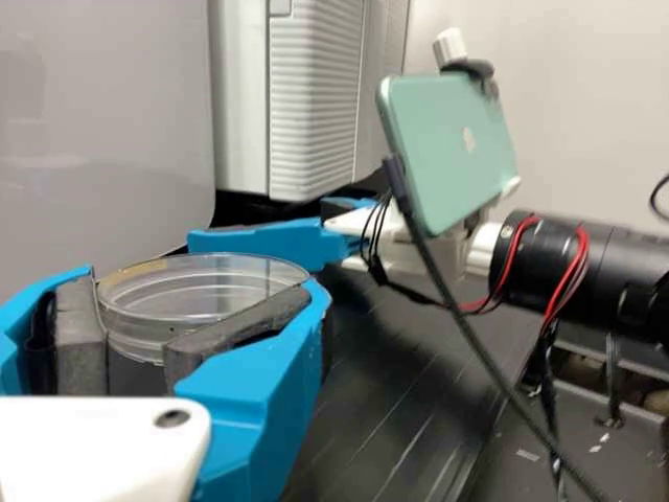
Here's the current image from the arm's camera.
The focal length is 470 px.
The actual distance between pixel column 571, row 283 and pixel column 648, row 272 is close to 33 millimeters.
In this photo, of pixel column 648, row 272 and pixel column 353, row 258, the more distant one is pixel column 353, row 258.
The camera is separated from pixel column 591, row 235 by 239 millimeters.
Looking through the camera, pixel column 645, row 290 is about 221 millimeters away.
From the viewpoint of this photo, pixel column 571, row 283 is 234 millimeters away.
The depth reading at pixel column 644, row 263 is 223 millimeters.
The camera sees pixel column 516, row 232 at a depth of 249 millimeters.
